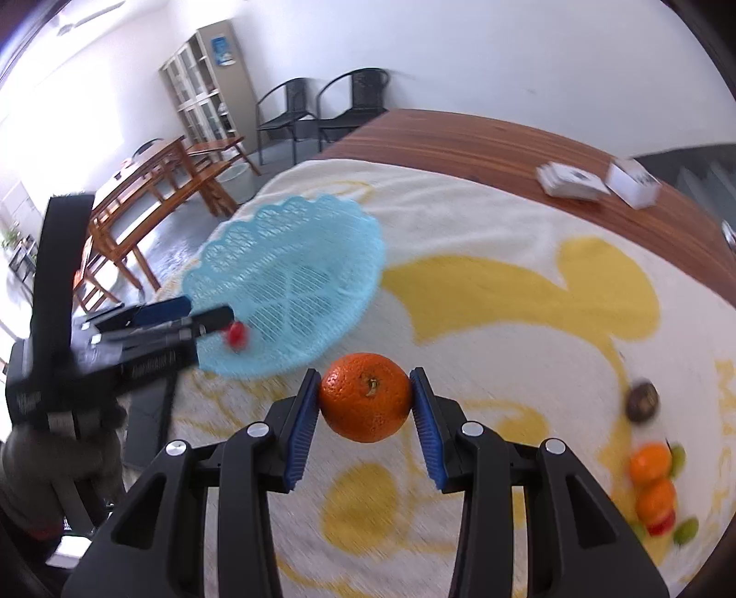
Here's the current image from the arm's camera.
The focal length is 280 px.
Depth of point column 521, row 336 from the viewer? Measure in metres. 0.217 metres
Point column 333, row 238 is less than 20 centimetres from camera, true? nope
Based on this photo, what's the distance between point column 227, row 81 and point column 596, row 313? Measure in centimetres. 347.3 centimetres
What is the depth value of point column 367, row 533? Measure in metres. 0.147 metres
